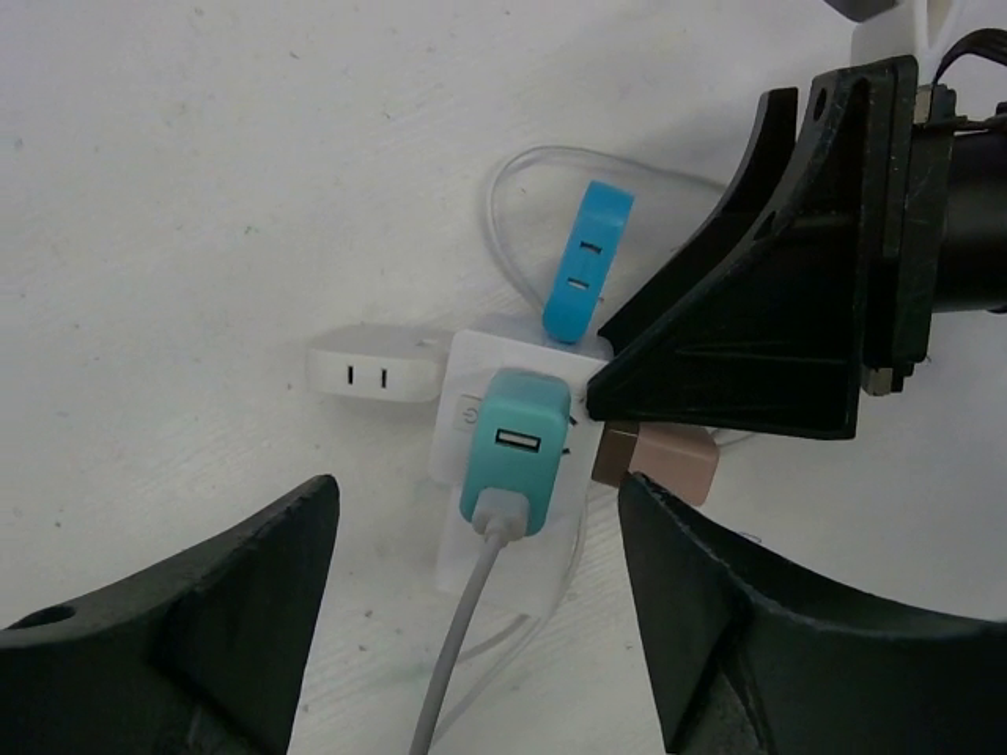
The real width of the blue adapter at [586, 260] is roughly 0.016 m.
The brown plug at [660, 463] lies at roughly 0.226 m from the camera.
The estimated length of the blue adapter at [586, 260] is 0.055 m.
Of the pair the white plug at [373, 364] and the teal plug at [516, 449], the one farther out is the white plug.
